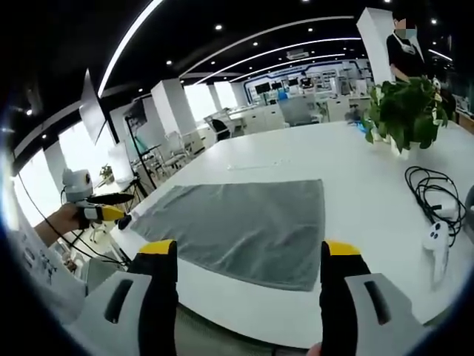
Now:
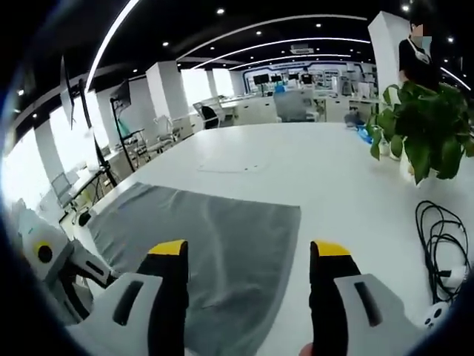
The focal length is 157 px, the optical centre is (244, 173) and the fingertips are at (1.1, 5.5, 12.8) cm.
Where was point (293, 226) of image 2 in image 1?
[320, 193]
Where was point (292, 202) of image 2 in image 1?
[315, 177]
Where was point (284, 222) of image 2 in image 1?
[313, 190]
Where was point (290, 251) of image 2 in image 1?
[321, 206]
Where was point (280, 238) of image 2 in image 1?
[312, 200]
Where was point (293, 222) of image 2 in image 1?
[319, 190]
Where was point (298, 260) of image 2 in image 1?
[328, 218]
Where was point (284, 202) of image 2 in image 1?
[309, 178]
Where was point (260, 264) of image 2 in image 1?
[302, 218]
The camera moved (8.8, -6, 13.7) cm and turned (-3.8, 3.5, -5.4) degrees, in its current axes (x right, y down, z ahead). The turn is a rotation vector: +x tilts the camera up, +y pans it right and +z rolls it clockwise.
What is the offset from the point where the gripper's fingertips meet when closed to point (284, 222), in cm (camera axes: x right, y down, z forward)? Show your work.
Match in image 1: (313, 190)
Lens distortion: small
With the camera's turn undone = (313, 190) rotated by (3.8, -3.5, 5.4) degrees = (300, 185)
Disparity in y = 185 - 222 = -37 px
Pixels from centre = 185 - 173 = 12 px
Depth = (focal length × move down - pixels from centre × move ahead) / disparity = (157 × (-6) - 12 × 13.7) / (-37) = (-942 - 164.4) / (-37) = -1106.4 / (-37) = 29.9 cm
Right of the camera ≈ 8.2 cm
Down from the camera ≈ 9.9 cm
From the fingertips = (right, down, depth) - fingertips = (8.2, 9.9, 29.9) - (1.1, 5.5, 12.8) = (7.1, 4.4, 17.1) cm
Between the fingers? no
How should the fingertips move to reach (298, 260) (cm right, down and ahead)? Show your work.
Match in image 1: (328, 218)
Lens distortion: too large to triangulate
Depth ≈ 21.6 cm
Right of the camera ≈ 8.7 cm
Down from the camera ≈ 14.1 cm
From the fingertips = (right, down, depth) - fingertips = (8.7, 14.1, 21.6) - (1.1, 5.5, 12.8) = (7.6, 8.6, 8.8) cm
Between the fingers? no
